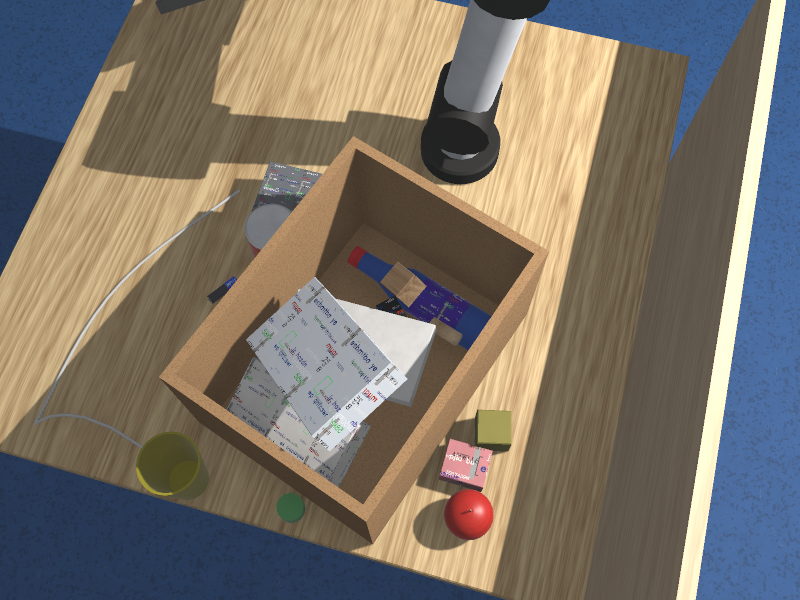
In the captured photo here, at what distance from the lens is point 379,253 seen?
1.35m

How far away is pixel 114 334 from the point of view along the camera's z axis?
1.31 m

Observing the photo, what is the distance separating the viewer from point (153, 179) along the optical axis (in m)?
1.40

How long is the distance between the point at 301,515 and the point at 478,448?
255 mm

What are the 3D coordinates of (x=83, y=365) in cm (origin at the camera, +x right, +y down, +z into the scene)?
(-46.0, 9.5, 129.0)

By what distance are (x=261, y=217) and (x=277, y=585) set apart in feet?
3.61

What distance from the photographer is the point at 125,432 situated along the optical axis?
1253 mm

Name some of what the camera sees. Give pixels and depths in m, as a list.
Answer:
- block (493, 430): 1.203 m
- cylinder (290, 508): 1.189 m

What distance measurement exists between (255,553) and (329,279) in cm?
98.3

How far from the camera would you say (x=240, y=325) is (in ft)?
3.79

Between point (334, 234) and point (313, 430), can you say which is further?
point (334, 234)

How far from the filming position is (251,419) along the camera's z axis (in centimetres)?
117.9

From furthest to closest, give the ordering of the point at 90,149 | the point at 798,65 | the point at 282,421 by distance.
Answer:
the point at 798,65
the point at 90,149
the point at 282,421

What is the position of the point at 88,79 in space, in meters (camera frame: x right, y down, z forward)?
(-0.896, -0.634, 2.554)

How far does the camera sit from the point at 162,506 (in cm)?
210.4

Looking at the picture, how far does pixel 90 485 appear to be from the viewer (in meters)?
2.12

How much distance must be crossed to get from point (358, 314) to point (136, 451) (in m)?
0.38

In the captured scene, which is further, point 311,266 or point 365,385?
point 311,266
